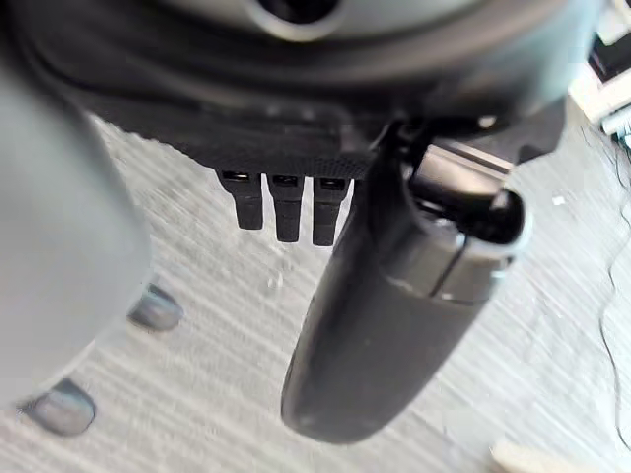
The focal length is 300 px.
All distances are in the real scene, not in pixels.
The straight-line distance between the point at (511, 24) and the point at (248, 159) is 6.0 cm.
The depth of the point at (248, 159) is 7.8 cm.
The point at (251, 298) sits 69.9 cm from the camera.
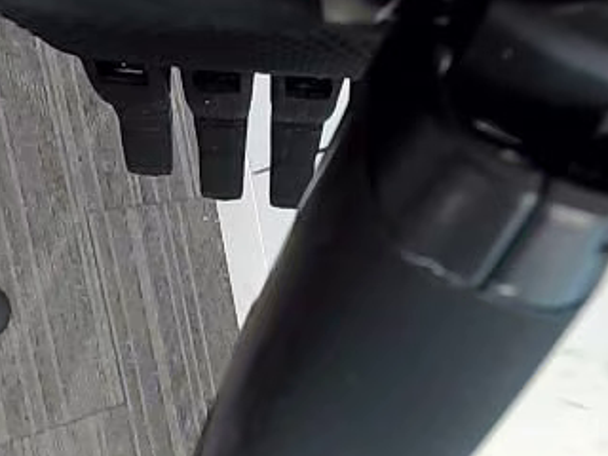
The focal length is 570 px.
The straight-line distance between the point at (436, 392) and the point at (323, 318) is 1.4 cm.
The depth of the point at (323, 318) is 6.1 cm.
The point at (215, 151) sits 14.8 cm from the camera.
